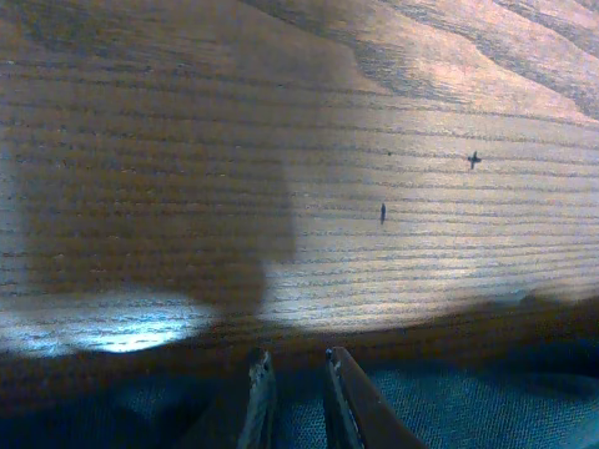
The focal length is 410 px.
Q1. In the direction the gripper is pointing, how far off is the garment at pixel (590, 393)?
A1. 3.9 centimetres.

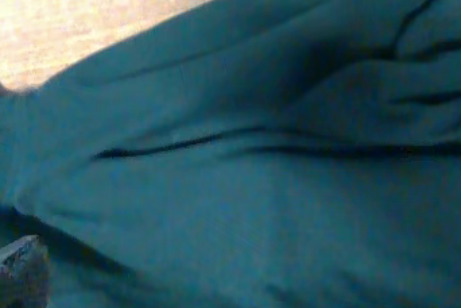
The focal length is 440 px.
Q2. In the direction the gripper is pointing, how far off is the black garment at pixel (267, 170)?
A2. 16.6 centimetres.

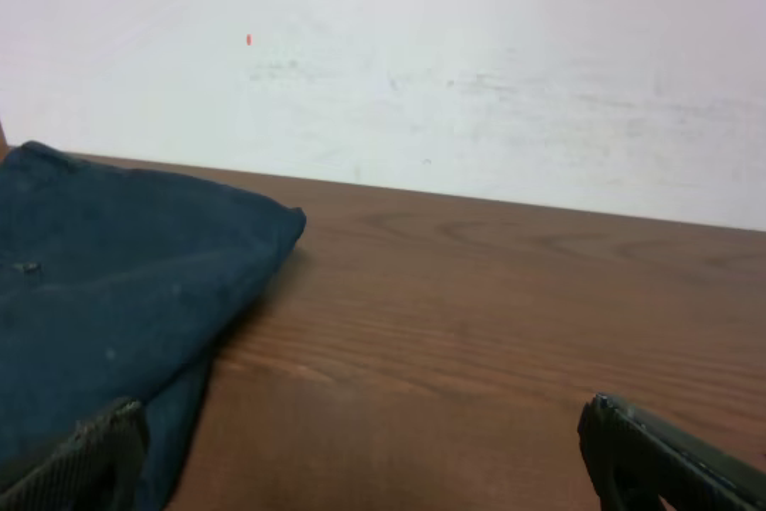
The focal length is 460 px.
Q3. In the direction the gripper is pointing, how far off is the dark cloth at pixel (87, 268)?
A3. 19.2 centimetres.

